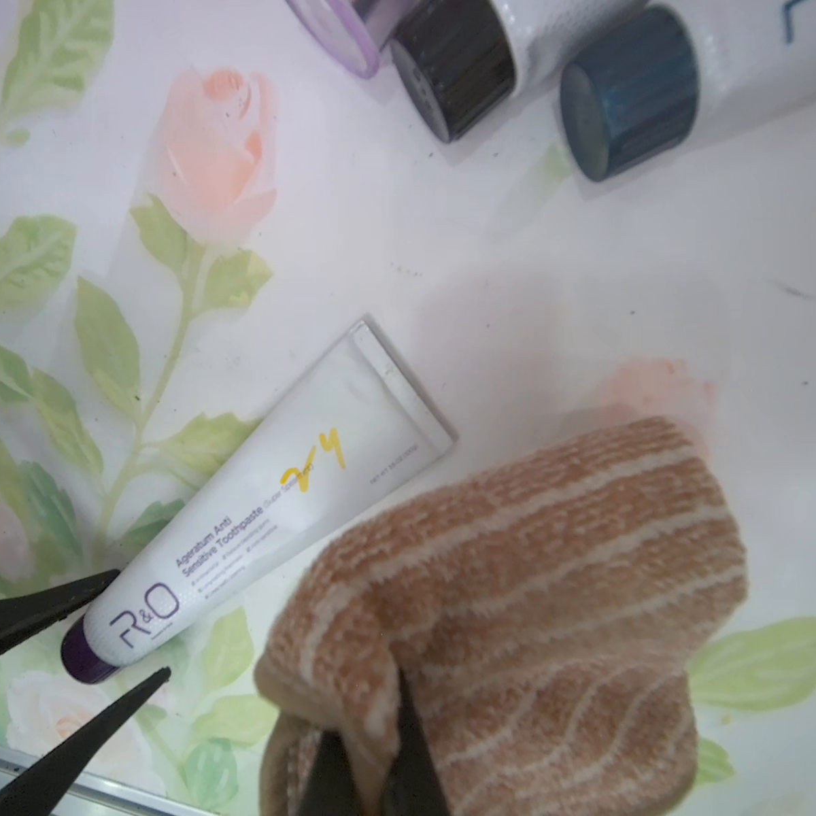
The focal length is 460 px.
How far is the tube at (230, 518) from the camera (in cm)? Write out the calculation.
True size ≈ 16.7 cm
Edges: (61, 649), (410, 381)
Size in pixels = √((410 - 61)² + (649 - 381)²) = 440 px
Depth = focal length · true size / size in pixels = 460 · 16.7 / 440 = 17.5 cm
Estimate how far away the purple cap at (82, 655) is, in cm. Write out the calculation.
True size ≈ 2.2 cm
Edges: (66, 633), (101, 681)
Size in pixels = √((101 - 66)² + (681 - 633)²) = 59 px
Depth = focal length · true size / size in pixels = 460 · 2.2 / 59 = 17.2 cm
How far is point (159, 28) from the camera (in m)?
0.142
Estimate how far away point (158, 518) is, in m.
0.192
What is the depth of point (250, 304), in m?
0.158
